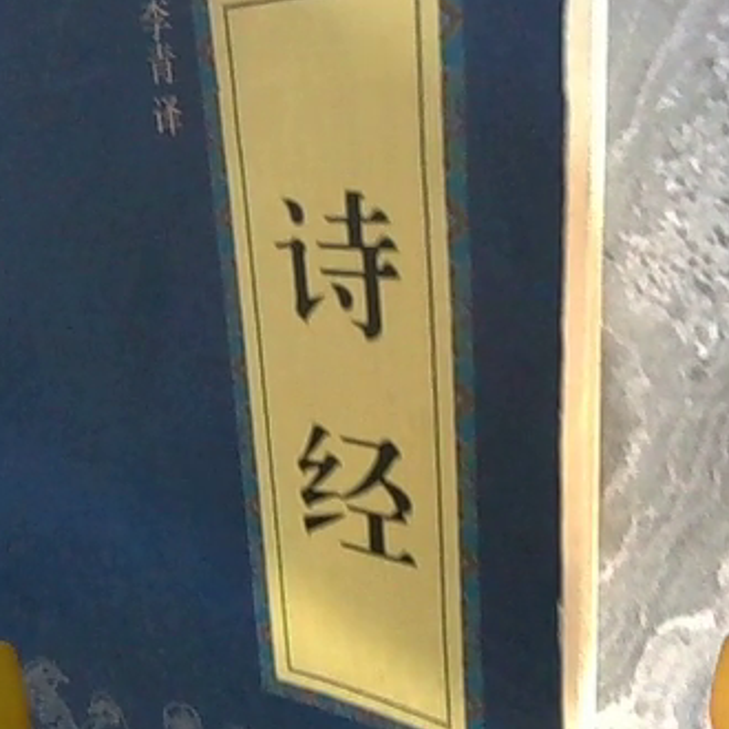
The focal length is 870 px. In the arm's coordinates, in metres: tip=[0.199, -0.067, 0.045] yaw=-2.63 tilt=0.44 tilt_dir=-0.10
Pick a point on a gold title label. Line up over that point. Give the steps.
Gold title label: at (341, 387)
Going straight down, the gripper lands at: (410, 621)
Offset right in the image ≈ -0.008 m
Offset up in the image ≈ 0.029 m
Image right, in the arm's axes = (cos(yaw), sin(yaw)) = (cos(-2.63), sin(-2.63)) = (-0.872, -0.490)
Image up, in the arm's axes = (-sin(yaw), cos(yaw)) = (0.490, -0.872)
Move = offset right × image right + offset up × image up = -0.008 × (-0.872, -0.490) + 0.029 × (0.490, -0.872) = (0.021, -0.021) m
Goal = tip + move = (0.199, -0.067) + (0.021, -0.021) = (0.220, -0.088) m
Distance to move = √(0.021² + (-0.021)²) = 0.030 m
Lined up before moving (within 0.02 m)? 0.030 ≥ 0.02, so no
